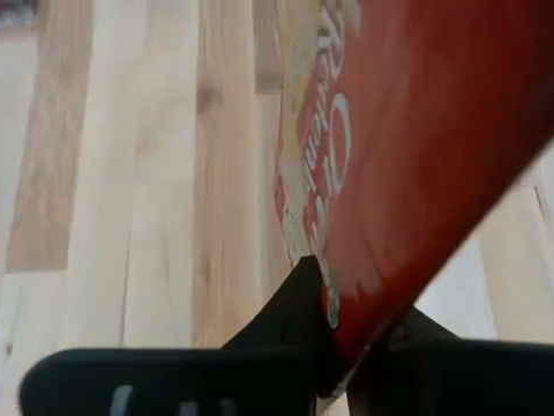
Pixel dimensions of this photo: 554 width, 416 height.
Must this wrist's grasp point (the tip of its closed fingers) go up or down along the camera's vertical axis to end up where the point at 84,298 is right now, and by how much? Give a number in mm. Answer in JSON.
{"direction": "down", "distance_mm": 39}

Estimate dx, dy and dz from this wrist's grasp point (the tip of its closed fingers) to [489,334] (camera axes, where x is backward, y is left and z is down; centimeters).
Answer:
(-9.2, -10.4, 5.0)

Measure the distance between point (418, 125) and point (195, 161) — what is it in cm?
22.3

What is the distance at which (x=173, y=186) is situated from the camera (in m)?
0.254

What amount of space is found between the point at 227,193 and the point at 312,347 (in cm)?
19.3

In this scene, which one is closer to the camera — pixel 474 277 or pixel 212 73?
pixel 474 277

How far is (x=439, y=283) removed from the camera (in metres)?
0.213

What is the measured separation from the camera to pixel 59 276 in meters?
0.248

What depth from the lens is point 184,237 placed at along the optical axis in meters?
0.243

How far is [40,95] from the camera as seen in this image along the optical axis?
0.292 m

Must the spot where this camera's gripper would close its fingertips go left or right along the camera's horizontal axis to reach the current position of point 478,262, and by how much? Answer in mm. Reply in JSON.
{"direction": "right", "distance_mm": 103}

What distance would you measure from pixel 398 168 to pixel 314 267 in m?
0.047

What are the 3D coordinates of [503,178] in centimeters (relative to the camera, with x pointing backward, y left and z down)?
(-3.8, -2.4, -0.3)

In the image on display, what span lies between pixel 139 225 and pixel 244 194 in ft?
0.239

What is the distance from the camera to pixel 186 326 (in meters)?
0.227

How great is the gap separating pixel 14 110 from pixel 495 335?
1.197ft

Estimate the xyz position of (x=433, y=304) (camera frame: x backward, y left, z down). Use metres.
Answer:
(-0.210, -0.089, 0.055)

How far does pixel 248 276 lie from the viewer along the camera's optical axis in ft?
0.754

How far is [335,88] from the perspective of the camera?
80 mm

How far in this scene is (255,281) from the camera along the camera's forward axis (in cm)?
22.8

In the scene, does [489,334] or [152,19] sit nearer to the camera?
[489,334]

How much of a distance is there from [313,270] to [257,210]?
0.150 metres

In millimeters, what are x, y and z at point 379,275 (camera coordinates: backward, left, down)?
(-60, -16, 11)

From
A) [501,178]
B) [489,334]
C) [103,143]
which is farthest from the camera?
[103,143]

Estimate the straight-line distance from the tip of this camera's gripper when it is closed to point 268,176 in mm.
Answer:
145

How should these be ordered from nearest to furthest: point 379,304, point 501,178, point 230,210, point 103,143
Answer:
point 501,178
point 379,304
point 230,210
point 103,143

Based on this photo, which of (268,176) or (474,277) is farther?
(268,176)
